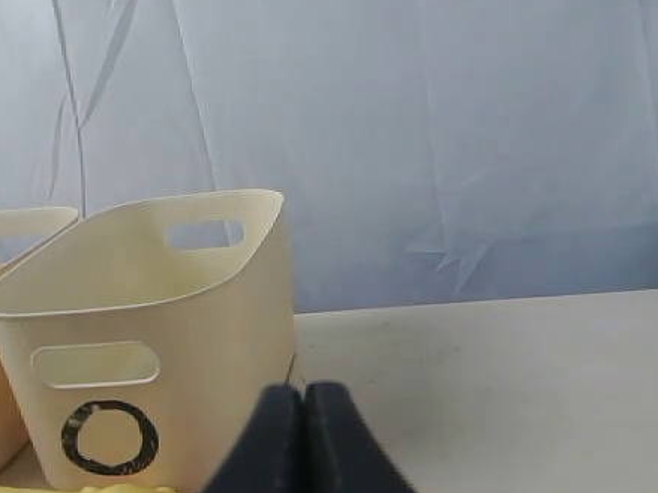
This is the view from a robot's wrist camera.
I need the depth offset of the point at [364, 198] relative to the point at [71, 240], please.
(A) 211 millimeters
(B) 335 millimeters
Answer:
(A)
ok so the point at [143, 86] and the point at [445, 469], which one is further away from the camera in this shot
(A) the point at [143, 86]
(B) the point at [445, 469]
Answer:
(A)
Which object, the point at [612, 412] or the point at [11, 3], has more distance to the camera?
(A) the point at [11, 3]
(B) the point at [612, 412]
Answer:
(A)
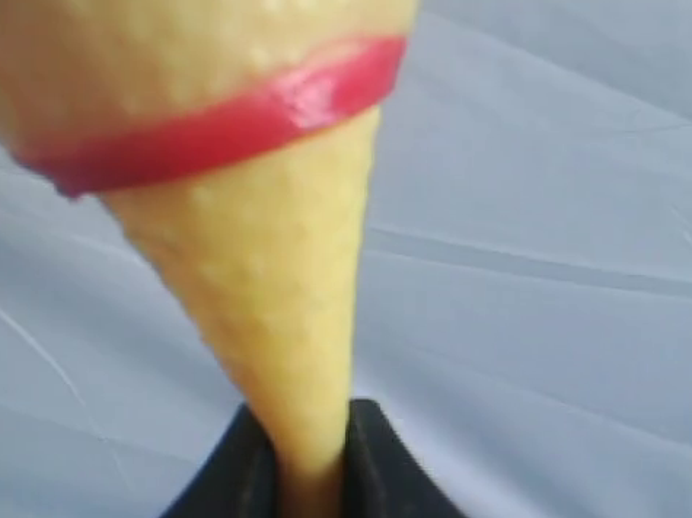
I need the depth offset of the point at [475, 383] relative to the point at [659, 186], please.
(A) 125 millimeters
(B) 483 millimeters
(C) 245 millimeters
Answer:
(A)
ok so the point at [85, 98] and the point at [407, 425], which one is further away from the camera in this shot
(A) the point at [407, 425]
(B) the point at [85, 98]
Answer:
(A)
Which object, the point at [152, 202] or the point at [548, 19], has more distance to the camera?
(A) the point at [548, 19]
(B) the point at [152, 202]
Answer:
(A)
